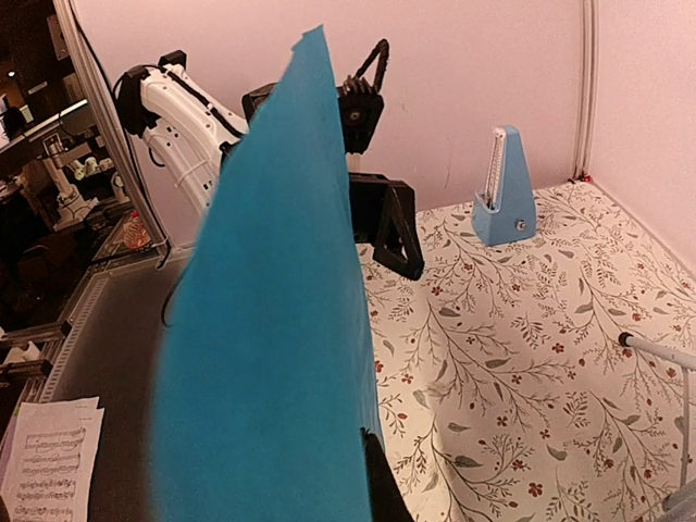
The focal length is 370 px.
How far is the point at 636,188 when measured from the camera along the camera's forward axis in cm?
60.0

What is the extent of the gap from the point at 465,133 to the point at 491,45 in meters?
0.198

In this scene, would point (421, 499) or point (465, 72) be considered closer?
point (421, 499)

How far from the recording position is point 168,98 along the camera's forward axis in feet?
1.294

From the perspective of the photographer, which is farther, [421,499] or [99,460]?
[99,460]

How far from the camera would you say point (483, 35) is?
1.975 ft

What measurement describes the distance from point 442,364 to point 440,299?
0.394 ft

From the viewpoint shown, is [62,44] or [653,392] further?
[62,44]

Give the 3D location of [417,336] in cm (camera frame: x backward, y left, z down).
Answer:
(-50.6, -9.5, 10.9)

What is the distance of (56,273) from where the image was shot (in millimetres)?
2322

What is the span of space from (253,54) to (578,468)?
79.3cm

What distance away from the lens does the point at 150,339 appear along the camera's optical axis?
0.587 meters

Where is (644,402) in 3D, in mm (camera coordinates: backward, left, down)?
(-336, -368, 180)

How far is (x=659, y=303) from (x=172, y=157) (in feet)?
2.549

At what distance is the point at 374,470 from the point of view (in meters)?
0.072

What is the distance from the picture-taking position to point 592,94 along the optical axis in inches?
25.79

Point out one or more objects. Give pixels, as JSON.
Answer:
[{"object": "sheet", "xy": [272, 348]}]

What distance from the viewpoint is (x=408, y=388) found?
1.454 feet
